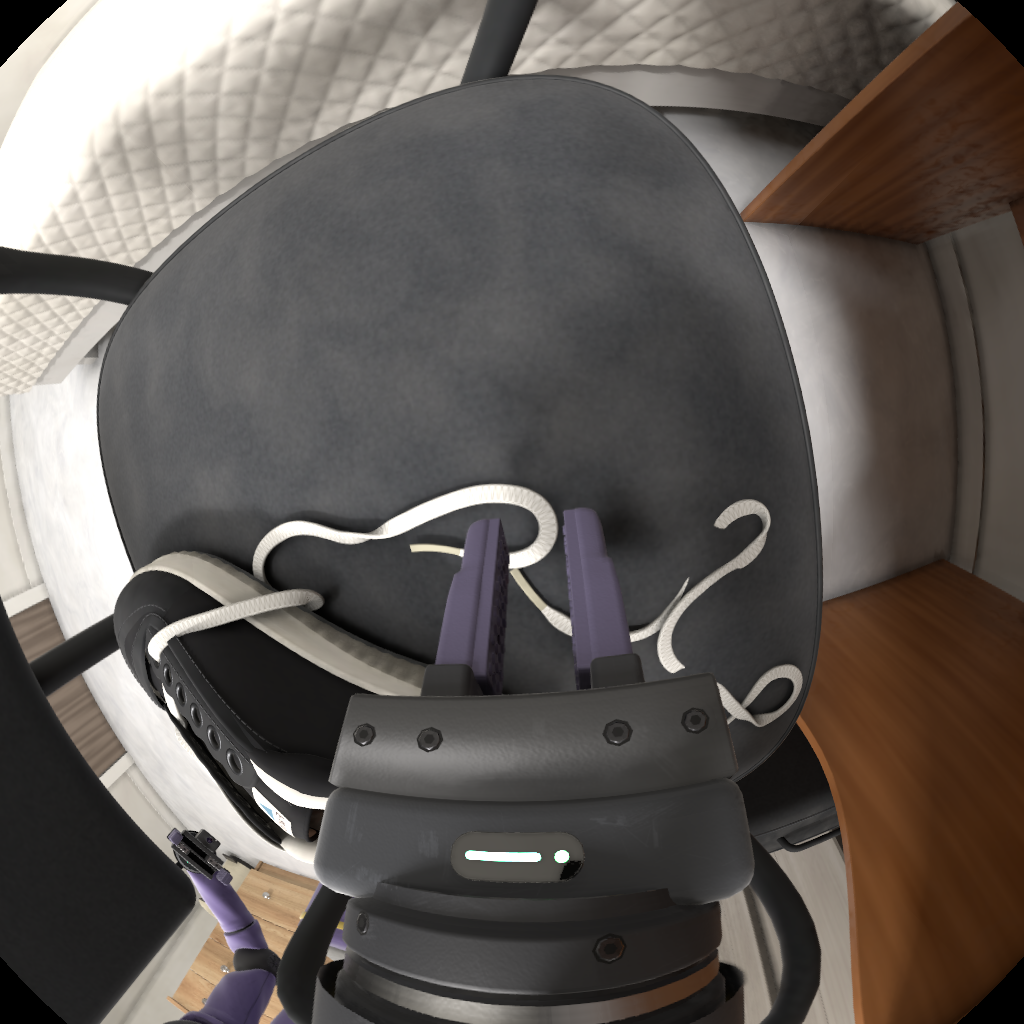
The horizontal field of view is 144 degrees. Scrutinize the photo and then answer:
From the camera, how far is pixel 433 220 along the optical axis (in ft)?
0.445

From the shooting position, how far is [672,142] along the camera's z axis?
0.399ft

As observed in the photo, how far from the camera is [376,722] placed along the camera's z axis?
65 mm

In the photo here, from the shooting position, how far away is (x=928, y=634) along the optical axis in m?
0.399

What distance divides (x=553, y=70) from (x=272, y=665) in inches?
25.73

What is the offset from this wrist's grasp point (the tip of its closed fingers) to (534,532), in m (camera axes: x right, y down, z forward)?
(0.002, 0.001, 0.034)

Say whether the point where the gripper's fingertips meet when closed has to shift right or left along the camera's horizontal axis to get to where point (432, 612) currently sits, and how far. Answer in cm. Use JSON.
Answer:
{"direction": "left", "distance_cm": 4.4}

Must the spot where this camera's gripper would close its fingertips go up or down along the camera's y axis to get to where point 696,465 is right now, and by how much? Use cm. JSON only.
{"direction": "up", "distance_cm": 2.5}

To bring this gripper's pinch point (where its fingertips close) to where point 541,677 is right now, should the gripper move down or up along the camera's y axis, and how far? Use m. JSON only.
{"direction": "down", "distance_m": 0.070}

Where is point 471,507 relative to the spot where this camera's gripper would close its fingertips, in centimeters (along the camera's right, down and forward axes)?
(-2.4, -0.9, 3.5)

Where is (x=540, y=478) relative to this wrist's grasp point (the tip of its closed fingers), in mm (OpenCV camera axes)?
(4, -20, 28)

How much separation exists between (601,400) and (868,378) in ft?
2.417

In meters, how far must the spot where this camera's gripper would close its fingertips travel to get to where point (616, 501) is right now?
0.044

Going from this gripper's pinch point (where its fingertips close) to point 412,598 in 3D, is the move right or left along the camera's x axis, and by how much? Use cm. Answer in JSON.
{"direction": "left", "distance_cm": 5.3}

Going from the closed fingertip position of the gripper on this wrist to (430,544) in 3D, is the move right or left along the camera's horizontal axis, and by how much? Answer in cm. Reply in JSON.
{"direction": "left", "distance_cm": 4.1}

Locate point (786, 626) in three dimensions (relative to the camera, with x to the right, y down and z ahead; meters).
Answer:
(0.136, 0.057, 0.165)

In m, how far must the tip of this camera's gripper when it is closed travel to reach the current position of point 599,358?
0.071

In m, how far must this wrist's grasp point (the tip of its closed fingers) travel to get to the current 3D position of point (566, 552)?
0.019

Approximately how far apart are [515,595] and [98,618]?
5.550 feet

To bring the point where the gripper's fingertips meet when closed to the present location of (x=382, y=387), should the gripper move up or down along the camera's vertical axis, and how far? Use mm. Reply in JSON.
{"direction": "up", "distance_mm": 58}
